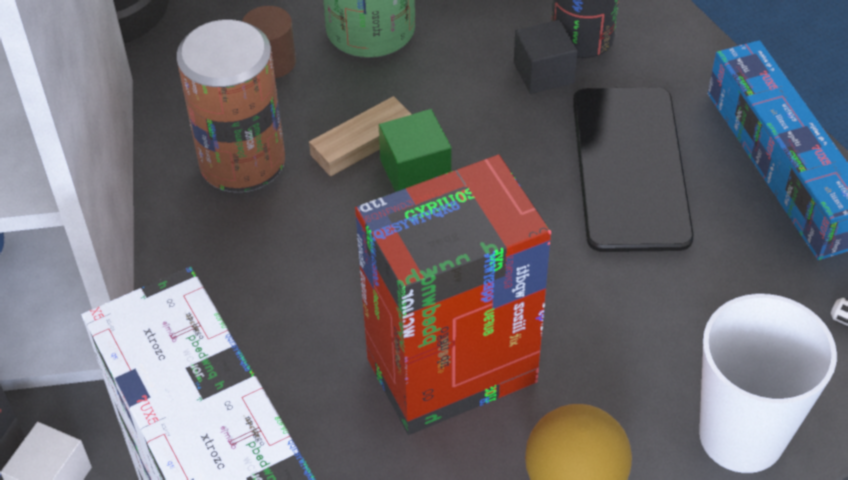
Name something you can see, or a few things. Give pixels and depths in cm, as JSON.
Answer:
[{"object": "cup", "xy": [761, 365], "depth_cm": 92.8}]

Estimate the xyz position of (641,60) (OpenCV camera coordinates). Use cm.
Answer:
(17.7, -14.6, 116.2)

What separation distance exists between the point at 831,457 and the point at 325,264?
14.76 inches

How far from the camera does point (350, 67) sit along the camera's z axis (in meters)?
1.161

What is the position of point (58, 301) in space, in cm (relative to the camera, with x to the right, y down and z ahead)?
(-25.7, 4.3, 100.4)

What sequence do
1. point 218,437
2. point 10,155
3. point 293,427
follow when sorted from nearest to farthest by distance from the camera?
point 218,437
point 10,155
point 293,427

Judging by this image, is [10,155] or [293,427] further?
[293,427]

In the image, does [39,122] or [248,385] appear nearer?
[248,385]

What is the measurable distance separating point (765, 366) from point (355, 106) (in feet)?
1.290

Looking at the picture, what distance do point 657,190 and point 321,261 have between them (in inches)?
10.07

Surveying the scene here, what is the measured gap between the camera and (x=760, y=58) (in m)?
1.094

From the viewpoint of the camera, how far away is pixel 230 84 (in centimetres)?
98.6

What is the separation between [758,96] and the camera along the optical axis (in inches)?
42.11

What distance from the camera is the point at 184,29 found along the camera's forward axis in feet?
3.909

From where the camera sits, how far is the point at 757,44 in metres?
1.104

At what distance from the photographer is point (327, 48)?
3.856 feet

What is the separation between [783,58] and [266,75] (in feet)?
4.570

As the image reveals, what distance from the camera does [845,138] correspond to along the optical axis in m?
2.111
